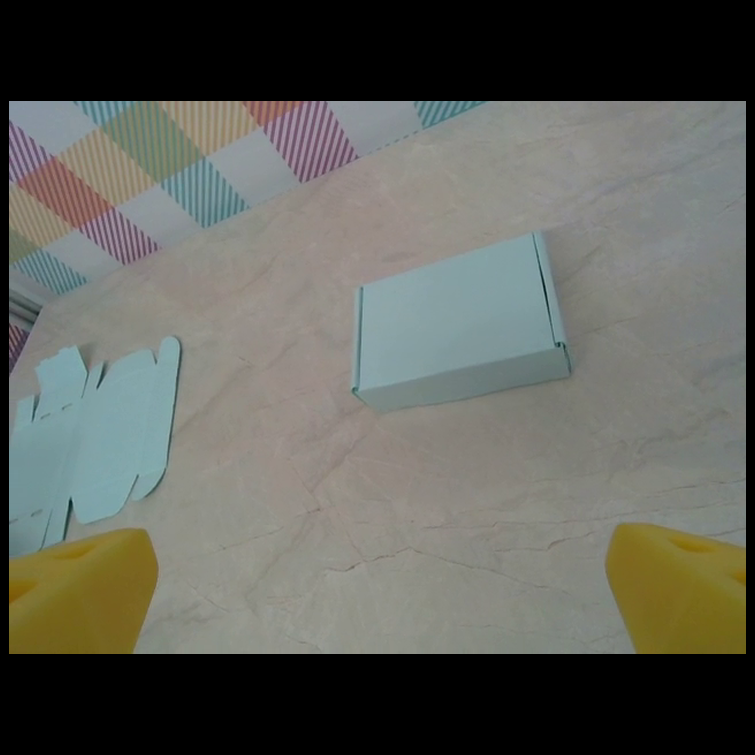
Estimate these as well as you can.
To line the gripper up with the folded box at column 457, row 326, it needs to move 5.8 centimetres to the right.
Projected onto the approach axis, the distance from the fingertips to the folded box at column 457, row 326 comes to 24.0 centimetres.
